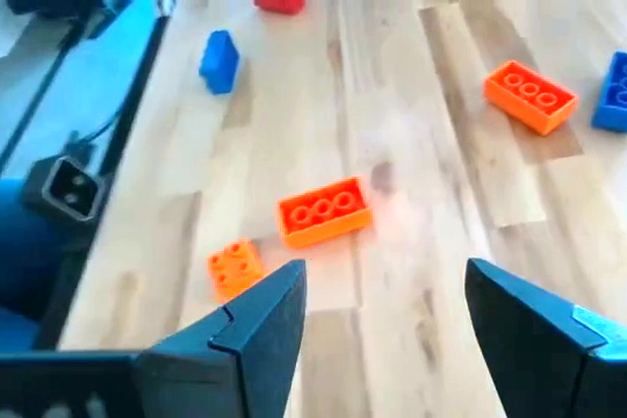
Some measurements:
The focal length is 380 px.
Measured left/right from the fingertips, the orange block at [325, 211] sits 32 millimeters left.
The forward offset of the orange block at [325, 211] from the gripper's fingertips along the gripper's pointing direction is 156 millimeters.
